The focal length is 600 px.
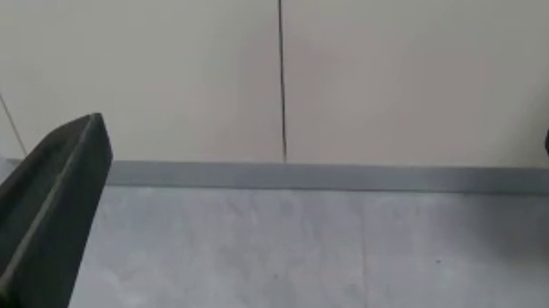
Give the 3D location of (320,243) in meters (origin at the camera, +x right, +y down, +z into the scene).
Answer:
(0.074, 0.144, 0.963)

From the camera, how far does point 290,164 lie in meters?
1.019

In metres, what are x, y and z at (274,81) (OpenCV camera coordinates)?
(0.000, -0.102, 0.834)

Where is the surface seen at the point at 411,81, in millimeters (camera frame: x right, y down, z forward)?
(189, -101, 820)

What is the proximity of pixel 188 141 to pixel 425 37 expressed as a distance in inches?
15.10

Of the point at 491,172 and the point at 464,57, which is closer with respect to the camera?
the point at 464,57

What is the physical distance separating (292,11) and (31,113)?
1.398ft

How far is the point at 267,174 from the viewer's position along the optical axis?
1.037 m

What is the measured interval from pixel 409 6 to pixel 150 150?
449 mm

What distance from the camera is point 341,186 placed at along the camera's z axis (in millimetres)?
1042

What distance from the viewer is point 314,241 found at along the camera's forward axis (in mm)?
967

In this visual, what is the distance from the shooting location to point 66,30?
31.09 inches

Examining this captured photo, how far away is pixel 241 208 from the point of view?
3.373ft

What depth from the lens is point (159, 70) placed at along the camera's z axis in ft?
2.723

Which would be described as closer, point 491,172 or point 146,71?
point 146,71

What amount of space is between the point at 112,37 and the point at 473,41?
476 millimetres

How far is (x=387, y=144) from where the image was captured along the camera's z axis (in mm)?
904

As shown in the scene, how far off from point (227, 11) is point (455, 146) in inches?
15.73

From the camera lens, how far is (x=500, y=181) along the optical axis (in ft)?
3.335

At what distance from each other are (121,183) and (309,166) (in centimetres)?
33.6

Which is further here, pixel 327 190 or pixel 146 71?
pixel 327 190
